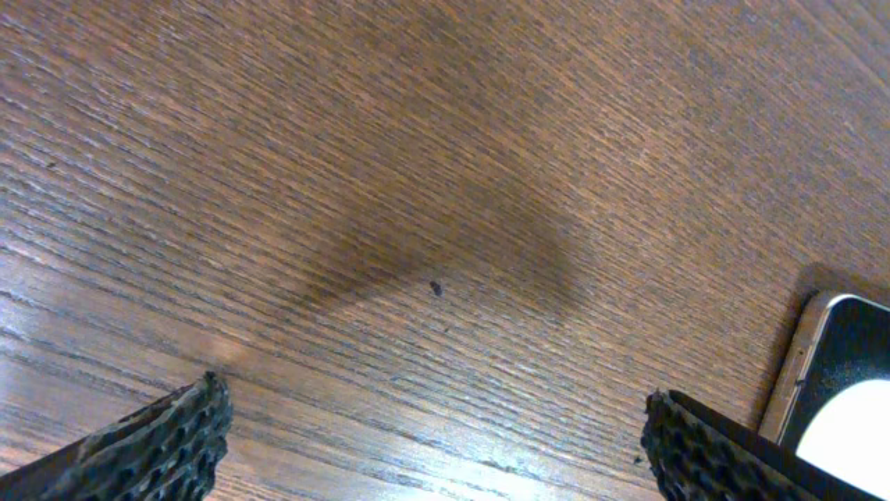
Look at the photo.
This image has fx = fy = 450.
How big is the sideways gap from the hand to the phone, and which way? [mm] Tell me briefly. Maybe 115 mm right.
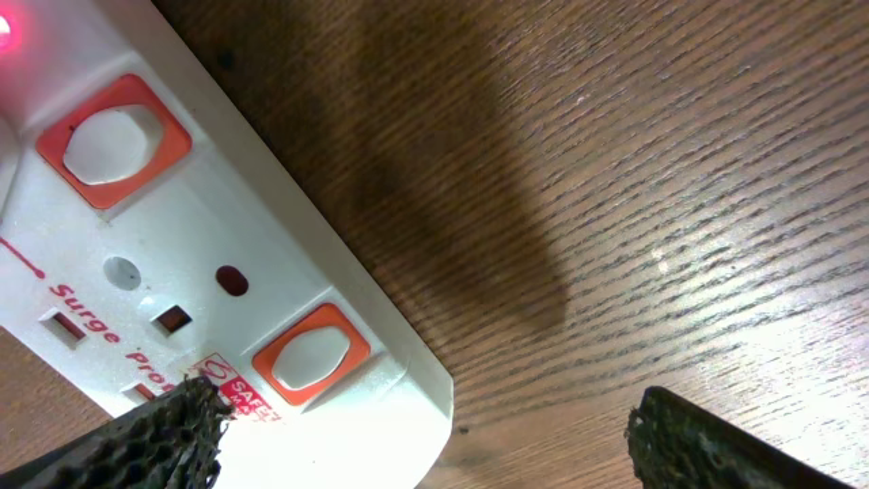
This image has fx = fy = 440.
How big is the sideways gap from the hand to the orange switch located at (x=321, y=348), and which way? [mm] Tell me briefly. Maybe 23 mm left.
